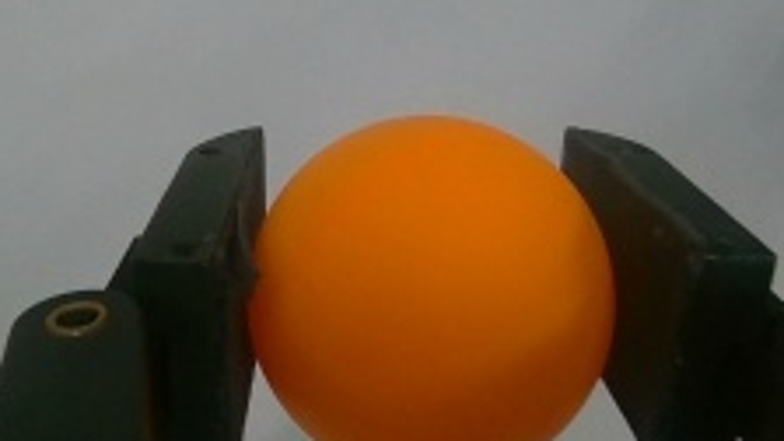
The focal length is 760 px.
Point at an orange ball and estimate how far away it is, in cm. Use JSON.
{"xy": [432, 313], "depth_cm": 8.0}
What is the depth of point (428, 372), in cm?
8.1
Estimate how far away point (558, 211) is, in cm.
8.8
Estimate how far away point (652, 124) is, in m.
0.233
